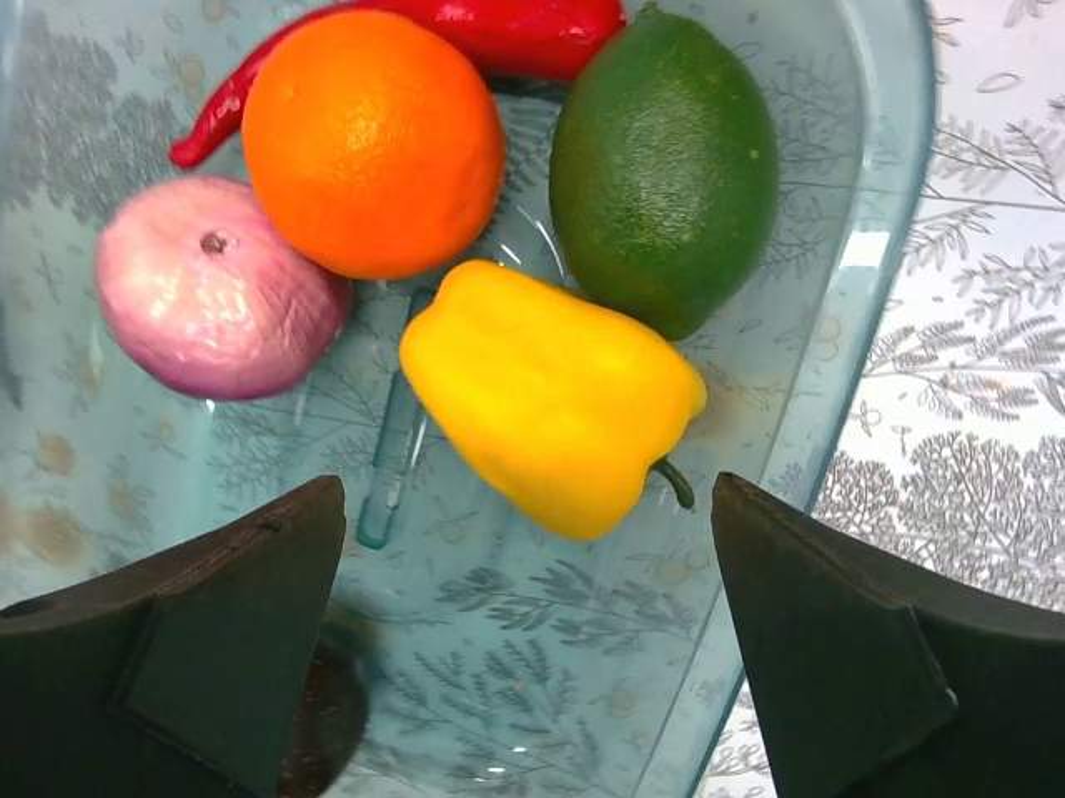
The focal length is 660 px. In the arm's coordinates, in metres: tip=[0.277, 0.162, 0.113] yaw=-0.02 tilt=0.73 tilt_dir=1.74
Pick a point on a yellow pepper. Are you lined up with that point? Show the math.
Yellow pepper: at (556, 394)
Where the gripper would land, going straight down: (546, 460)
Gap right in the picture ~ 0.003 m
Gap up in the picture ~ 0.018 m
Picture right, in the arm's axes = (cos(yaw), sin(yaw)) = (cos(-0.02), sin(-0.02)) = (1.000, -0.020)
Picture up, in the arm's axes = (-sin(yaw), cos(yaw)) = (0.020, 1.000)
Move = gap right * picture right + gap up * picture up = 0.003 * (1.000, -0.020) + 0.018 * (0.020, 1.000) = (0.003, 0.018) m
New position = tip + move = (0.277, 0.162) + (0.003, 0.018) = (0.280, 0.180) m
Length of the move = sqrt(0.003**2 + 0.018**2) = 0.018 m
Lined up (within 0.02 m)? 0.018 < 0.02, so yes
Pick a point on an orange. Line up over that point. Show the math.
Orange: at (375, 145)
Where the gripper would land, going straight down: (546, 460)
Gap right in the picture ~ -0.044 m
Gap up in the picture ~ 0.082 m
Picture right, in the arm's axes = (cos(yaw), sin(yaw)) = (cos(-0.02), sin(-0.02)) = (1.000, -0.020)
Picture up, in the arm's axes = (-sin(yaw), cos(yaw)) = (0.020, 1.000)
Move = gap right * picture right + gap up * picture up = -0.044 * (1.000, -0.020) + 0.082 * (0.020, 1.000) = (-0.042, 0.083) m
New position = tip + move = (0.277, 0.162) + (-0.042, 0.083) = (0.235, 0.245) m
Length of the move = sqrt((-0.042)**2 + 0.083**2) = 0.093 m
Lined up already (within 0.02 m)? 0.093 >= 0.02, so no
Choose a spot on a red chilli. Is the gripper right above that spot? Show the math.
Red chilli: at (541, 40)
Where the gripper would land, going straight down: (546, 460)
Gap right in the picture ~ -0.006 m
Gap up in the picture ~ 0.118 m
Picture right, in the arm's axes = (cos(yaw), sin(yaw)) = (cos(-0.02), sin(-0.02)) = (1.000, -0.020)
Picture up, in the arm's axes = (-sin(yaw), cos(yaw)) = (0.020, 1.000)
Move = gap right * picture right + gap up * picture up = -0.006 * (1.000, -0.020) + 0.118 * (0.020, 1.000) = (-0.004, 0.118) m
New position = tip + move = (0.277, 0.162) + (-0.004, 0.118) = (0.273, 0.280) m
Length of the move = sqrt((-0.004)**2 + 0.118**2) = 0.118 m
Lined up (within 0.02 m)? 0.118 >= 0.02, so no
